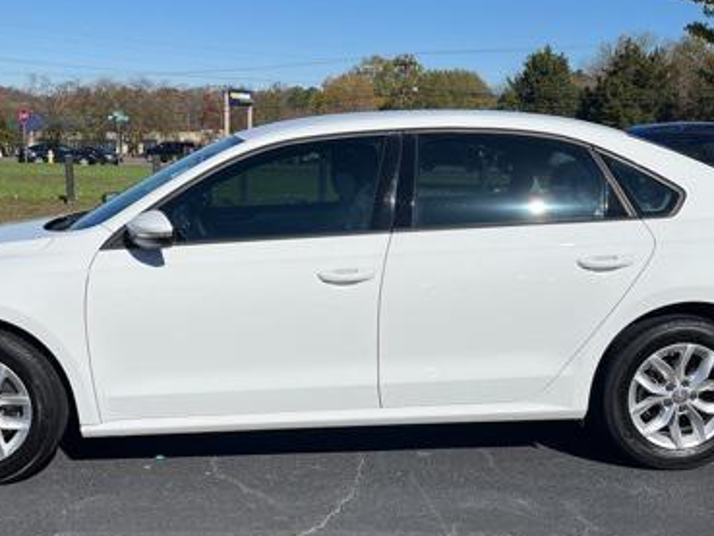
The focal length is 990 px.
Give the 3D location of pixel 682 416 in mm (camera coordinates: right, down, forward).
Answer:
(1480, 680, 4508)

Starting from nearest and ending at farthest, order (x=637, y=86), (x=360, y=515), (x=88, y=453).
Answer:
(x=360, y=515), (x=88, y=453), (x=637, y=86)

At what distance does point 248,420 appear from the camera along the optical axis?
4269 millimetres

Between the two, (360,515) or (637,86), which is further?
(637,86)

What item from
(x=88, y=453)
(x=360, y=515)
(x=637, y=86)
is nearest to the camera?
(x=360, y=515)

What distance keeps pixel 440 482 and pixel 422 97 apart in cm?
7683

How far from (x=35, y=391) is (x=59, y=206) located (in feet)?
45.0

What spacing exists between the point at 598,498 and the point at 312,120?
215 cm

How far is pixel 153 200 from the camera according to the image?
14.1ft

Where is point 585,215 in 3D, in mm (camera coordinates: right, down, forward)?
(1013, -229, 4445)

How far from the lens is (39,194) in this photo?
22.0m

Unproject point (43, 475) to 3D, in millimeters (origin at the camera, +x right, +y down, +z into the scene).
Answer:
(-1417, 935, 4417)

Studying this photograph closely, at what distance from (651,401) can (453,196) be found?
128cm

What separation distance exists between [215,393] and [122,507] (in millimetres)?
608

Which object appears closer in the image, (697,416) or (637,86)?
(697,416)

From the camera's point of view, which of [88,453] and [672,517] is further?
[88,453]

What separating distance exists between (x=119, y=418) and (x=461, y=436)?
1.74m

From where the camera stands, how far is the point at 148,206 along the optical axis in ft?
14.0

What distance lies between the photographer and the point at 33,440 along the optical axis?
13.8ft

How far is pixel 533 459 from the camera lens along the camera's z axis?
4652 mm

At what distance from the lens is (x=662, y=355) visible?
447 cm

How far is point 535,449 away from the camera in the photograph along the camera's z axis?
479 cm

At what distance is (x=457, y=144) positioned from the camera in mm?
4485
